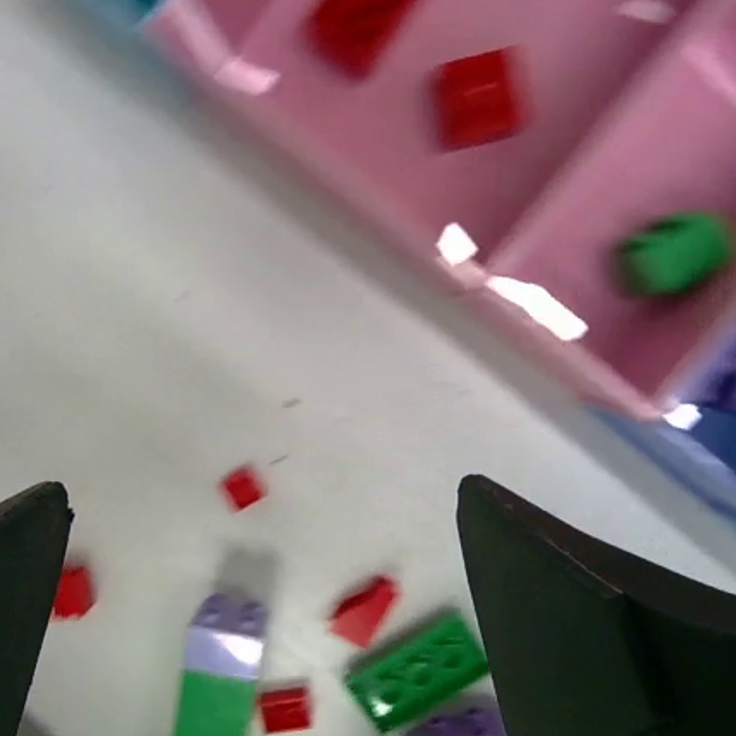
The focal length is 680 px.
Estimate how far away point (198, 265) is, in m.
0.32
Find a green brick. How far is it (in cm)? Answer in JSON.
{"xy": [215, 702], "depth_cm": 28.5}
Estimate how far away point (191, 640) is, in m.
0.28
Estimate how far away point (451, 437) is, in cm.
31.2
